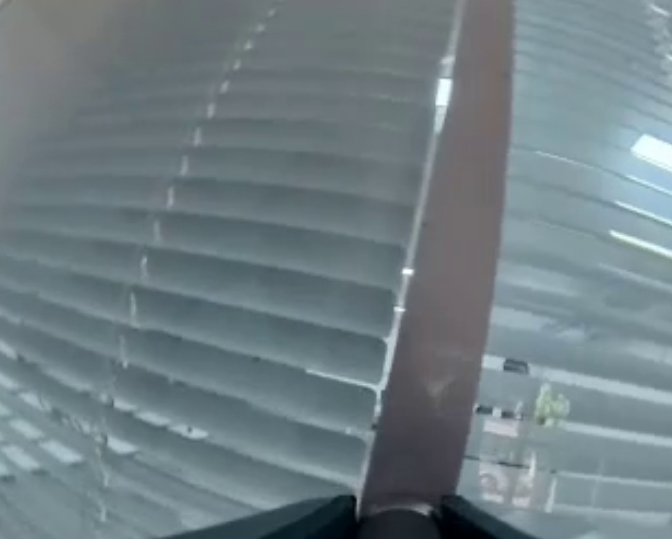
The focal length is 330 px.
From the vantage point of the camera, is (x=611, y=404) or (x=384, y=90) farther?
(x=384, y=90)

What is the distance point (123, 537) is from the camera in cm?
14.3

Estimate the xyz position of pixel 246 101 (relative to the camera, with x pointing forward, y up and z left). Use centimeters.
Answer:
(22.2, 11.4, 6.2)

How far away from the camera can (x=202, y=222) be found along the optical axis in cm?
19.5

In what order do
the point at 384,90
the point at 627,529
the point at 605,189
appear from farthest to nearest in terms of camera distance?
the point at 384,90, the point at 605,189, the point at 627,529

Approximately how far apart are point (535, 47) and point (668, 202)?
0.145 meters

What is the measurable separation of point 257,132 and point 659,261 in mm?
255

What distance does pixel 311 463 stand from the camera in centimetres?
13.7

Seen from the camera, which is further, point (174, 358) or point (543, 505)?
point (174, 358)

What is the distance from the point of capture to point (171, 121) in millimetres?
233

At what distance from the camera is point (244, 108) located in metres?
0.220

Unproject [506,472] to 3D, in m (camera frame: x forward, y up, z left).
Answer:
(0.119, -0.091, -0.077)

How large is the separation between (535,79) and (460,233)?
155 mm

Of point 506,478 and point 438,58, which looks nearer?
point 506,478

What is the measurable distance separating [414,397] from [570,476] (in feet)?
0.316

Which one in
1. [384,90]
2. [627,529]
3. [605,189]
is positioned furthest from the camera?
[384,90]

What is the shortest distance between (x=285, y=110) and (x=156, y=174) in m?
0.094

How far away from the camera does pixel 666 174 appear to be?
15.6 centimetres

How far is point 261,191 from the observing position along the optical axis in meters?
0.193

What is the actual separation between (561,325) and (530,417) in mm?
49

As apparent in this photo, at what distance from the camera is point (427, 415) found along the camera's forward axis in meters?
0.105

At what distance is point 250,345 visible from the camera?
16.3cm

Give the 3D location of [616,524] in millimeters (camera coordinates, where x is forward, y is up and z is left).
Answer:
(96, -123, -138)
